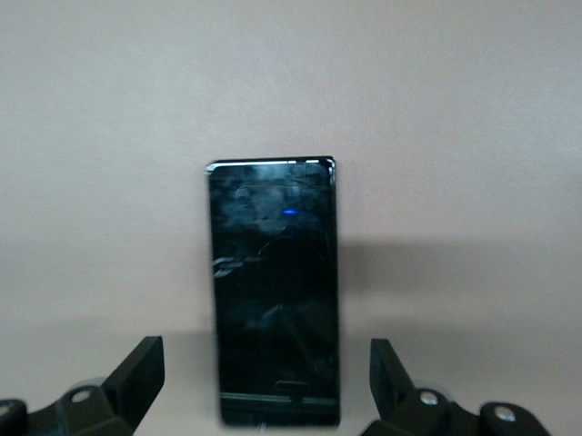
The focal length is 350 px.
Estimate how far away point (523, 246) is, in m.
0.208
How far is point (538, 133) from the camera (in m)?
0.202
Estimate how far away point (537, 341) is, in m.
0.213
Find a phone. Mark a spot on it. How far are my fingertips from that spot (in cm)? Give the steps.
Where the fingertips would meet: pixel (270, 347), depth ≈ 16.4 cm
Phone: pixel (274, 226), depth ≈ 19.4 cm
Forward = object depth - fingertip depth = 19.4 - 16.4 = 3.0 cm
Right of the fingertips ≈ 0.0 cm
Down from the fingertips ≈ -5.6 cm
Total distance = √(forward² + right² + down²) = √(3.0² + 0.0² + (-5.6)²) = 6.4 cm
